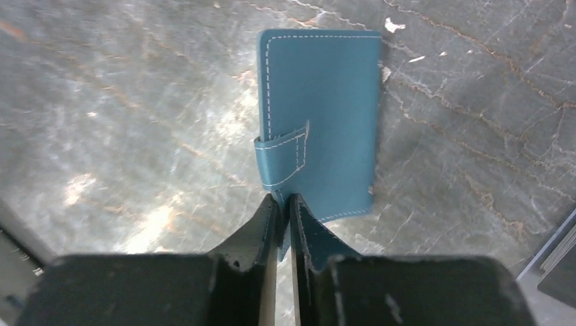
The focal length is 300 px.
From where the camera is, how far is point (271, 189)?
136 mm

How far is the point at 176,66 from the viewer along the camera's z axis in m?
0.207

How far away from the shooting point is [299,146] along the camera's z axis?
0.466 feet

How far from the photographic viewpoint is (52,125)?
0.834ft

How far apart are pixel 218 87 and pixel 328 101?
88 millimetres

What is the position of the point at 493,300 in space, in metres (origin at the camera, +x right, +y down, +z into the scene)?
(0.021, 0.014, 0.031)

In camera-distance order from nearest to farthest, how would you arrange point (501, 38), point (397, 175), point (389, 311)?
point (389, 311) → point (501, 38) → point (397, 175)

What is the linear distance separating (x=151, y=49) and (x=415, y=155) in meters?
0.188

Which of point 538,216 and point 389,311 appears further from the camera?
point 538,216

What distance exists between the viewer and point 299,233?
0.094 meters

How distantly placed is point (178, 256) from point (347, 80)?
13.7cm

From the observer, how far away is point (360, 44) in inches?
6.06

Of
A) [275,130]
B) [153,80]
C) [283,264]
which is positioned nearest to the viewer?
[283,264]

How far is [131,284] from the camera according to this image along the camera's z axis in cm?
3.2

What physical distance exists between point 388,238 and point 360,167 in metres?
0.056

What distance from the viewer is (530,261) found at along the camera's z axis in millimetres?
177

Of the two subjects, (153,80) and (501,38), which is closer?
(501,38)

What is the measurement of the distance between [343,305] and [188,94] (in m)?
0.204

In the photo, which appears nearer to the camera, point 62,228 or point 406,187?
point 406,187

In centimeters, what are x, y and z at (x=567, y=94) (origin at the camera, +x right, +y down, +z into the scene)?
(14.0, -3.5, 15.1)

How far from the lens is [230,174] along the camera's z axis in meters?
0.218

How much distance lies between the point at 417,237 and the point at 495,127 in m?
0.078

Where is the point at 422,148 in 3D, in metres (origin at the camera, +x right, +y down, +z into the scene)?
(0.079, -0.008, 0.177)
